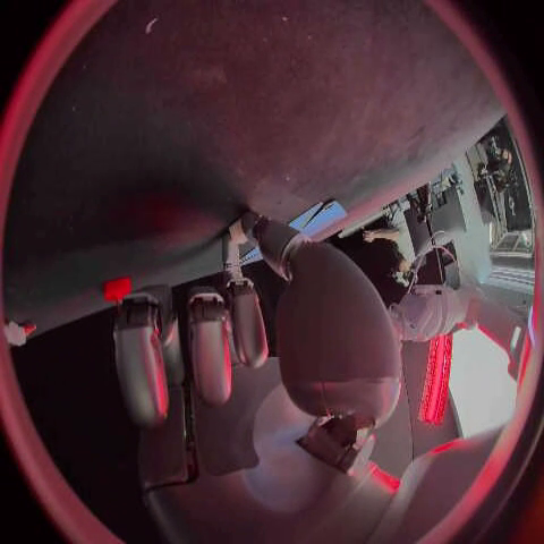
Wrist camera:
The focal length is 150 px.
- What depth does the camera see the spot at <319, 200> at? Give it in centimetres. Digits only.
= 16.1
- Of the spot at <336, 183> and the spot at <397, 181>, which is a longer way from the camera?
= spot at <397, 181>
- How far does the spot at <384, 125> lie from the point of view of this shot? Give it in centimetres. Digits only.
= 6.6
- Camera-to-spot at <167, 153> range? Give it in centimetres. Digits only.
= 4.2
